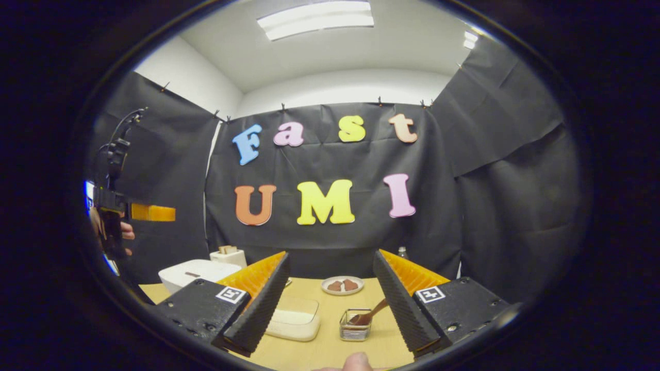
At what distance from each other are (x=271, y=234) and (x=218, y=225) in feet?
1.339

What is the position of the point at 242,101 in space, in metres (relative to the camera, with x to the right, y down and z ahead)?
(-1.271, -1.413, 1.765)

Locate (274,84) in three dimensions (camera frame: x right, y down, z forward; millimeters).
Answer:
(-817, -1691, 1785)

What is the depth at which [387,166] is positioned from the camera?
1.011m

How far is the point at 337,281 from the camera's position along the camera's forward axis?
0.743 metres

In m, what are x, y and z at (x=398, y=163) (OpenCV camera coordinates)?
(0.443, -0.187, 1.010)

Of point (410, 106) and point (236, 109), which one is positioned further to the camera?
point (236, 109)

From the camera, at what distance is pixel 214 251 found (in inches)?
33.17

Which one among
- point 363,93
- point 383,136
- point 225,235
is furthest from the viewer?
point 363,93

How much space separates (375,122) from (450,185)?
2.474 ft

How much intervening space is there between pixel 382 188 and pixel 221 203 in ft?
3.586

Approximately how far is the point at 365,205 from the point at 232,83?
8.480 ft

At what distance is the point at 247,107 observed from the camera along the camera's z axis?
5.590ft

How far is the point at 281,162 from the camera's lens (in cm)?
107.4

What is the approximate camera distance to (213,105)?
129.3 cm

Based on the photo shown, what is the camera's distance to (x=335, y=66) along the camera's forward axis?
1.720 m

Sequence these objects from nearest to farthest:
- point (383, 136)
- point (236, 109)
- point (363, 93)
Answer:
point (383, 136) → point (363, 93) → point (236, 109)

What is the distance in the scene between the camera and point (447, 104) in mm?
836

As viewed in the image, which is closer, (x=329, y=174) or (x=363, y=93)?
(x=329, y=174)

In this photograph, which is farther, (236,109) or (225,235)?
(236,109)

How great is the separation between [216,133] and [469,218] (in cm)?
208.6

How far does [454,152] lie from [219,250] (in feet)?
5.390

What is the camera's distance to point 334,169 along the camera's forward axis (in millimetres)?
1043
